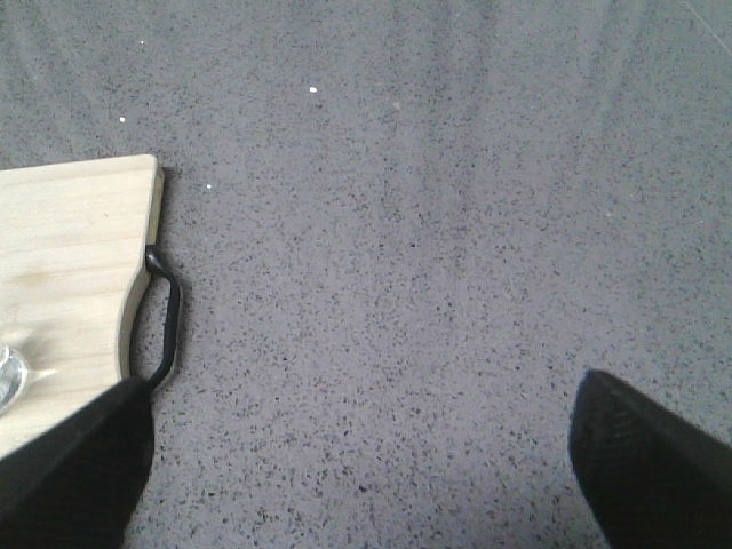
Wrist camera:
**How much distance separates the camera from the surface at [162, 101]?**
approx. 46.6 centimeters

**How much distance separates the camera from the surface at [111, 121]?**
approx. 45.2 centimeters

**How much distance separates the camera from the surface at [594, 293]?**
approx. 33.5 centimeters

